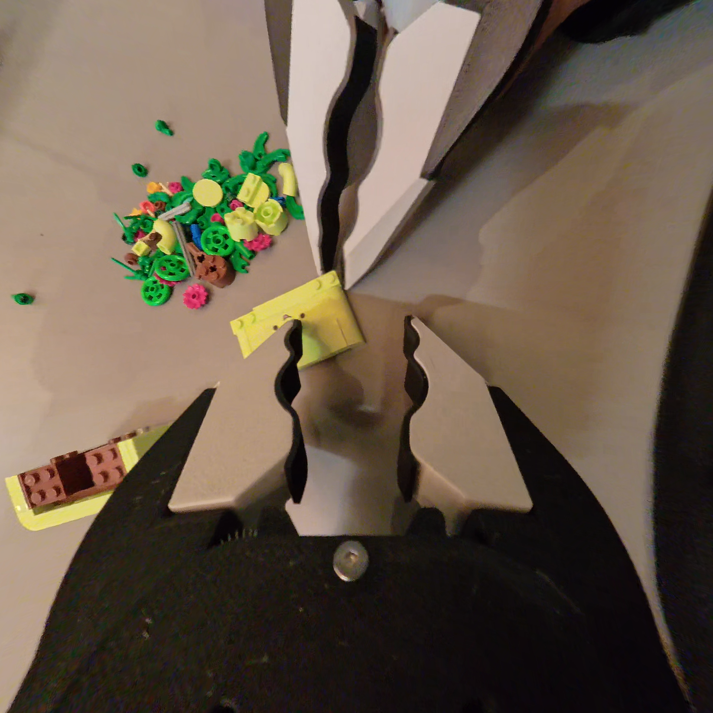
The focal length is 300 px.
the spot at pixel (248, 345) depth from viewpoint (centimeters): 15.8
measured depth of the spot at pixel (350, 120) (centimeters): 12.2
the spot at pixel (560, 150) distance from viewpoint (centimeters): 15.1
